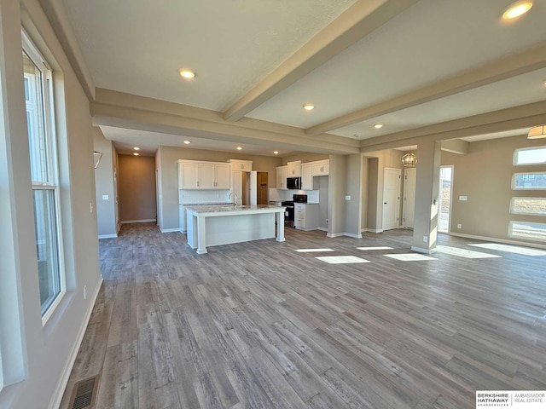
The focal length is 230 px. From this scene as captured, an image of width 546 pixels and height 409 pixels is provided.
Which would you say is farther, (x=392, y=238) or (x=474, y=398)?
(x=392, y=238)

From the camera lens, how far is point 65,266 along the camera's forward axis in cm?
198

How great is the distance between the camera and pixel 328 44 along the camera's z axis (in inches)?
74.5

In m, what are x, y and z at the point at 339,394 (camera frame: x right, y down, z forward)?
(0.45, 1.30, 1.55)

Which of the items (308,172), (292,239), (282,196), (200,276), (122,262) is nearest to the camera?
(200,276)

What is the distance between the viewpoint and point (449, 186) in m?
7.00

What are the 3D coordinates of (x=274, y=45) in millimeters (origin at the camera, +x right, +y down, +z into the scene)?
(12, -1497, 2137)

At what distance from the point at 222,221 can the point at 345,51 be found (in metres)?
4.36

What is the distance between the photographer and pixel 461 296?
9.77 ft

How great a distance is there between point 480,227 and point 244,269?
6.76 metres

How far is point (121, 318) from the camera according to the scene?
246 cm

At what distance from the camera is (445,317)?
250 centimetres

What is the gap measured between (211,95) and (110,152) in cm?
481

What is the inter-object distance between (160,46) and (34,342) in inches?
95.8

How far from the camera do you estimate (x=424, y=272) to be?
3.87 meters

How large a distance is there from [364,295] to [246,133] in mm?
3384

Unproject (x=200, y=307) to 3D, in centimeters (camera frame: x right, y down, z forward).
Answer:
(-86, 122, 270)

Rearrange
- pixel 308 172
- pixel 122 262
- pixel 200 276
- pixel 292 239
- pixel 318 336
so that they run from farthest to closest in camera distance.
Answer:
1. pixel 308 172
2. pixel 292 239
3. pixel 122 262
4. pixel 200 276
5. pixel 318 336

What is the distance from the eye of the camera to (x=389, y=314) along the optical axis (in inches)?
100

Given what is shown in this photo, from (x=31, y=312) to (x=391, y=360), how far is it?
243 cm

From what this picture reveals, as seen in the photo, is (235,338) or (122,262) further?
(122,262)

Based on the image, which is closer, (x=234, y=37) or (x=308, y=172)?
(x=234, y=37)

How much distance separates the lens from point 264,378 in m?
1.68
